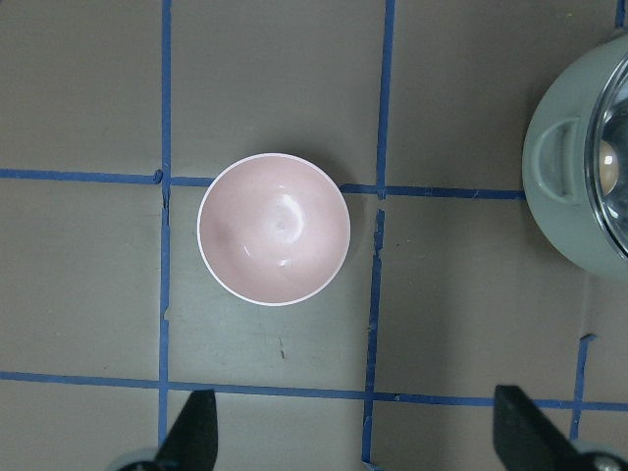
fingertip distance (the lid) (cm): 40
remaining gripper advance to the pink bowl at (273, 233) (cm): 35
wrist-cam gripper alignment to the pink bowl (cm; use signs: + is right and down): (-6, -3)
